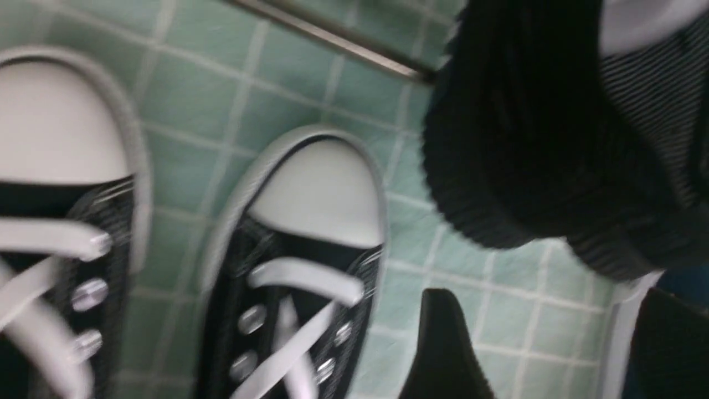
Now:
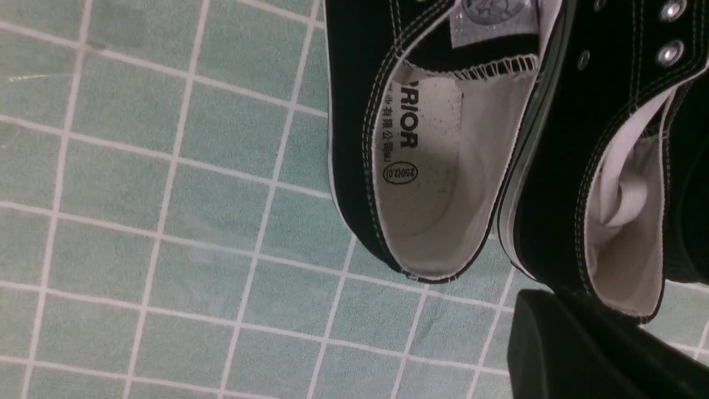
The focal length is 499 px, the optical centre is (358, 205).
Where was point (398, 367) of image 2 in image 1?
out of view
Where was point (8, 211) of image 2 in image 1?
out of view
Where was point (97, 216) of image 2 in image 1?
out of view
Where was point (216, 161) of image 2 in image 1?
out of view
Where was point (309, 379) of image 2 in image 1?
out of view
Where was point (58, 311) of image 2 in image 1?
out of view
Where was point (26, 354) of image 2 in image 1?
out of view
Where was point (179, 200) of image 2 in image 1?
out of view
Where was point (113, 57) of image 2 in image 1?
out of view
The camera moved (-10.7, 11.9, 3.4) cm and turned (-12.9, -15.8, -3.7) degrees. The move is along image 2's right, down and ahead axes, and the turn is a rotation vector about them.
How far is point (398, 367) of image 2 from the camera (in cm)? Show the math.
Match in image 1: out of view, so can't triangulate
Depth ≈ 30.1 cm
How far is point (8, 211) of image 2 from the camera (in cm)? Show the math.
Match in image 1: out of view, so can't triangulate
Depth ≈ 25.3 cm
